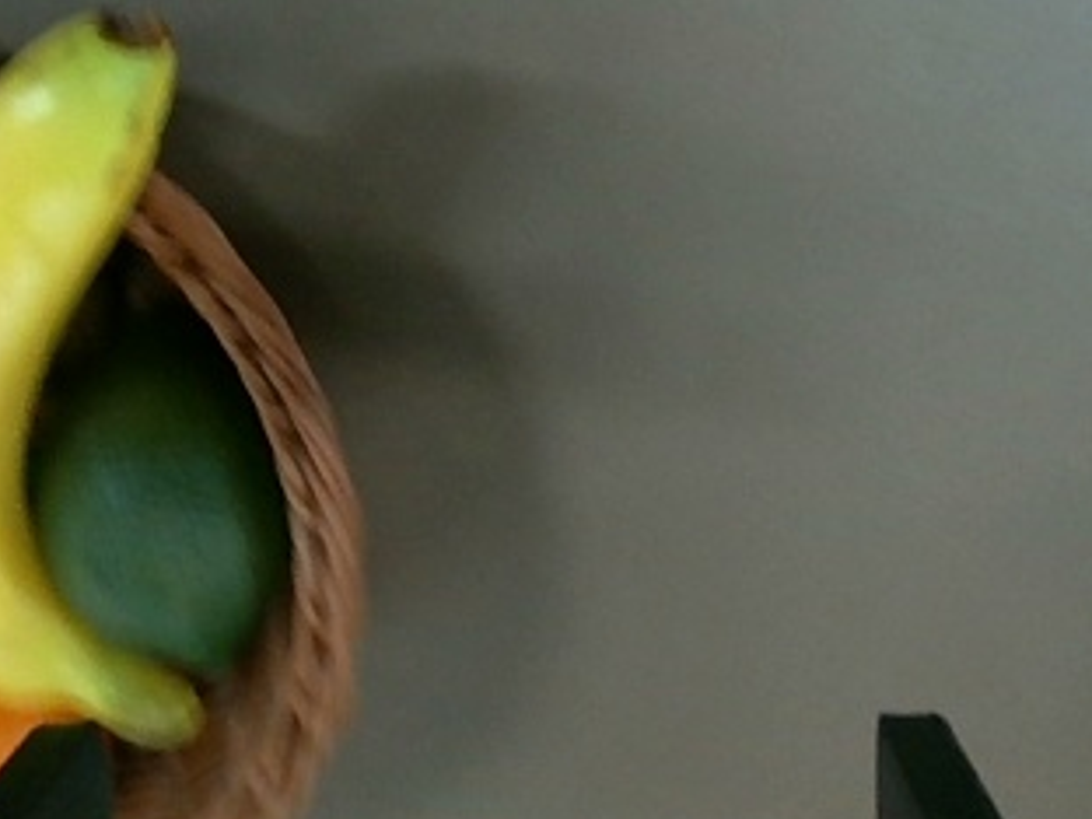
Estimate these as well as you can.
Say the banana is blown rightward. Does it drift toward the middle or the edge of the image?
the middle
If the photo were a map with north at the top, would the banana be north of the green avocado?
yes
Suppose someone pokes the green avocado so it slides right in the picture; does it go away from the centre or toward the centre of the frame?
toward the centre
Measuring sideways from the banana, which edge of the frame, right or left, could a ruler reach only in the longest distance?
right
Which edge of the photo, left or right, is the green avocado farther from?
right
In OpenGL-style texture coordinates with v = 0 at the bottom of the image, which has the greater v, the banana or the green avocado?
the banana
